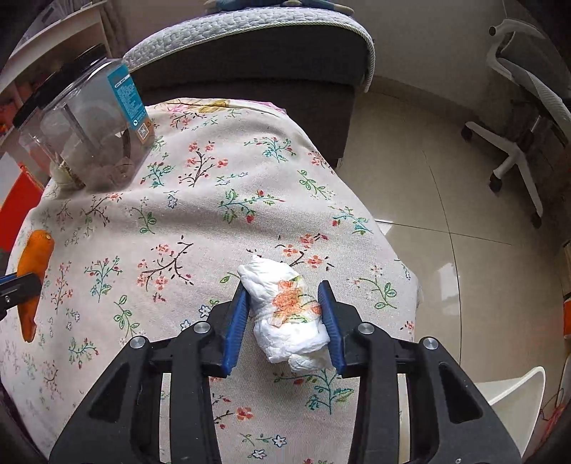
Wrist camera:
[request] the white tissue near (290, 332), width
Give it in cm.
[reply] Probably around 3.1 cm.
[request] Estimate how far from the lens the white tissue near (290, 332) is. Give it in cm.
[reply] The depth is 8.7 cm.
